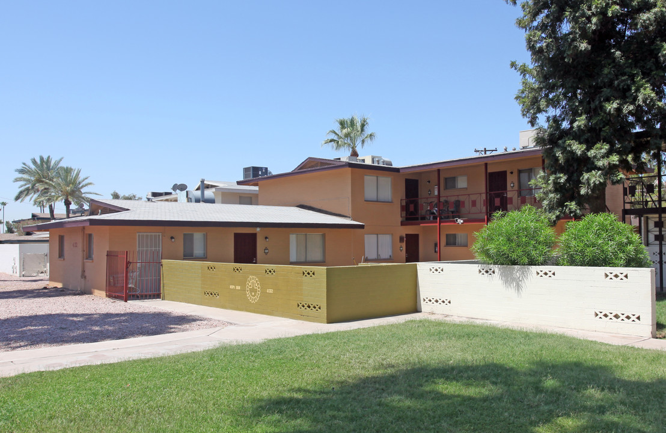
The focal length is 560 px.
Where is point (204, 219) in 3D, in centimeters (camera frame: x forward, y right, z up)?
(2108, -483, -10)

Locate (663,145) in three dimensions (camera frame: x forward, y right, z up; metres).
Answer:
(16.84, 9.93, 2.14)

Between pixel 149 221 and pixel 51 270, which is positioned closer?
pixel 149 221

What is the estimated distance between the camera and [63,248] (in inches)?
962

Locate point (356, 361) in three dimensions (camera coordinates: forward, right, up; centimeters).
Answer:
(870, 37, -226)

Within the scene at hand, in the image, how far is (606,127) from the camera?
16422 mm

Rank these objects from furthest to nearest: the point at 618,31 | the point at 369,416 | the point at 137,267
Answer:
the point at 137,267 > the point at 618,31 > the point at 369,416

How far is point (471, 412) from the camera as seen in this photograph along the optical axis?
6137 mm

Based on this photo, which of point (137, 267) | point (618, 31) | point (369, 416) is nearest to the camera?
point (369, 416)

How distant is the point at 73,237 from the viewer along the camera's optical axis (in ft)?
75.8

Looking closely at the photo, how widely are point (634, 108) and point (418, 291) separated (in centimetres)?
799

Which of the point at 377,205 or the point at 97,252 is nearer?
the point at 97,252

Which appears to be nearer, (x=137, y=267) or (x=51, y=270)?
(x=137, y=267)

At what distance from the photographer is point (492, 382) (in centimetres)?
734

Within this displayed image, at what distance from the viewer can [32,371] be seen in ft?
28.0

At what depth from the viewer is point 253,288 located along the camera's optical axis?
15.4 meters

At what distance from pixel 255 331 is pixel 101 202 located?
1307cm

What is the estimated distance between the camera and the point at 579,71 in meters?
17.3

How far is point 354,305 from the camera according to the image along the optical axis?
45.2 ft

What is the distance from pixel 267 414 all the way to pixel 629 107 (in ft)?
46.5

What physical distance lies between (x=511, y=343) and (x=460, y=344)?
93 centimetres

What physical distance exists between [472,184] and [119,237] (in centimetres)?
1558

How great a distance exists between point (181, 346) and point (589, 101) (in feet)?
45.2
